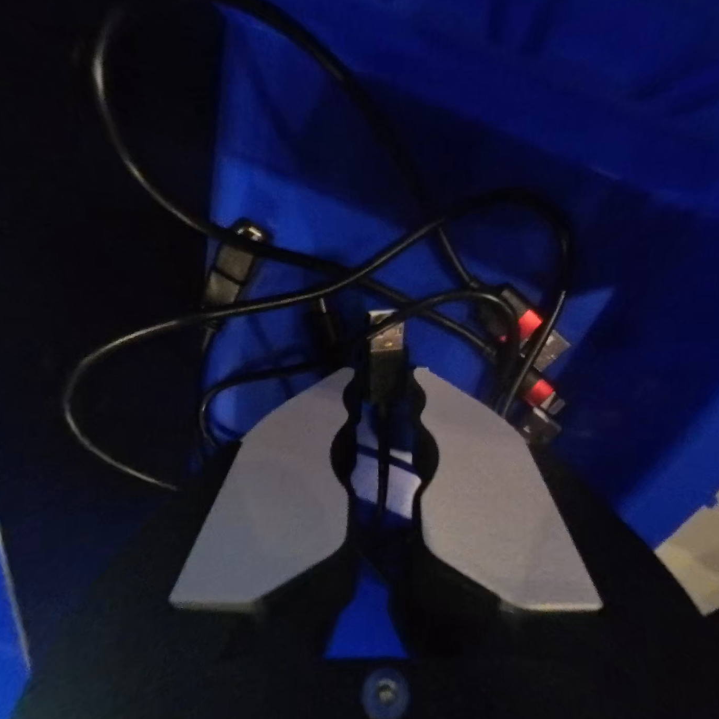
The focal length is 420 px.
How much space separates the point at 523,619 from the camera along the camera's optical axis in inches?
2.25

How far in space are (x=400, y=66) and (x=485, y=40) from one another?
3.4cm

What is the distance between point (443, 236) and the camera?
120mm

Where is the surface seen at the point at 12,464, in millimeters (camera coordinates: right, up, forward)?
(-72, -23, 90)

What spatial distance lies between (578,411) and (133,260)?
0.130 meters

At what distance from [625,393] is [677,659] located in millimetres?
70

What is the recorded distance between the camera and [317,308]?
0.455 feet

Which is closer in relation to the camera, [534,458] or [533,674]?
[533,674]

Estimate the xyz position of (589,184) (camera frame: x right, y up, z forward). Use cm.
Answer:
(6.1, 4.5, 11.3)

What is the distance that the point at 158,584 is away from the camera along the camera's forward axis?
6.4 cm

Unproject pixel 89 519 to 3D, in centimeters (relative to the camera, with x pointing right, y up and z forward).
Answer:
(-7.6, -4.6, 11.8)

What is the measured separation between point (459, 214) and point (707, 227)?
0.061m

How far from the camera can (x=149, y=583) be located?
6.4 cm

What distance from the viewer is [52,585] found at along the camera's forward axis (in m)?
0.111

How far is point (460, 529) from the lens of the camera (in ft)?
0.234

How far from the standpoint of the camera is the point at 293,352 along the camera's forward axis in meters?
0.154

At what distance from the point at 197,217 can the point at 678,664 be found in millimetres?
115

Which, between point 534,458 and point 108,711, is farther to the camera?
point 534,458

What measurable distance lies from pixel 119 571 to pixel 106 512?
0.070m

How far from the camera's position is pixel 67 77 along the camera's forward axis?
0.266 ft
